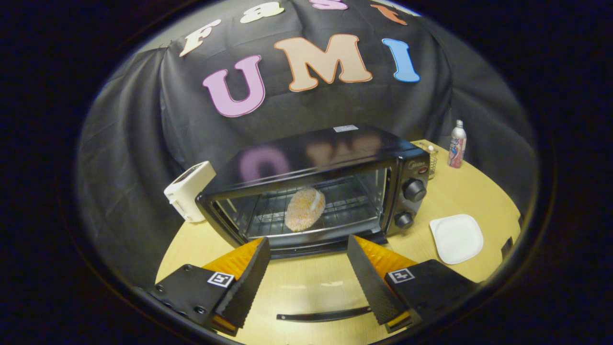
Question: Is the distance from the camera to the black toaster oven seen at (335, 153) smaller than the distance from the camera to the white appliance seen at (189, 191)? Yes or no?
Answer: Yes.

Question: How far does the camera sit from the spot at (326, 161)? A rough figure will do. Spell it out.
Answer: One hundred ninety millimetres.

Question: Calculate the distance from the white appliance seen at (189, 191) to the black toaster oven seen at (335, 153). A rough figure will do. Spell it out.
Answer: Four hundred thirty-nine millimetres.

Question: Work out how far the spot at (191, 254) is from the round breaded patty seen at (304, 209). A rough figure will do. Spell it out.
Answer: Three hundred eighty-one millimetres.

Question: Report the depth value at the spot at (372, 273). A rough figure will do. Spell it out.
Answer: Seventy-four millimetres.

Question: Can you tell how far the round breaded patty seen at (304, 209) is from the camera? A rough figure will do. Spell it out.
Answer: Two hundred thirty-eight millimetres.

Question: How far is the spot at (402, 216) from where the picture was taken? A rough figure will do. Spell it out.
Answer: Two hundred twenty millimetres.

